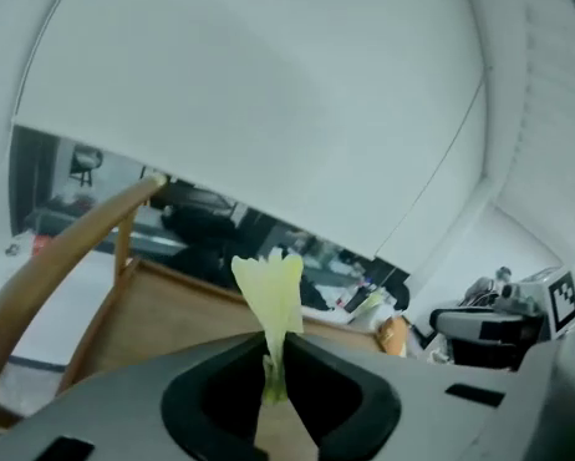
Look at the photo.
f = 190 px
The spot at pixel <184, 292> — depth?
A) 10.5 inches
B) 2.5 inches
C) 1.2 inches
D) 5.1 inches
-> A) 10.5 inches
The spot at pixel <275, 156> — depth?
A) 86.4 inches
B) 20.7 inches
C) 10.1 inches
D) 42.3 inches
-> B) 20.7 inches
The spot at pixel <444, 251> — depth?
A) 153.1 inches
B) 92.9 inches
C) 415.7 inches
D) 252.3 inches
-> B) 92.9 inches
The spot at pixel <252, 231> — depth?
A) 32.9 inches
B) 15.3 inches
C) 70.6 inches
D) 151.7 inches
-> A) 32.9 inches
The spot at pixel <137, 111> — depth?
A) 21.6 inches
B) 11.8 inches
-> B) 11.8 inches
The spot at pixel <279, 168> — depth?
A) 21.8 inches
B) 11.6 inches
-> A) 21.8 inches
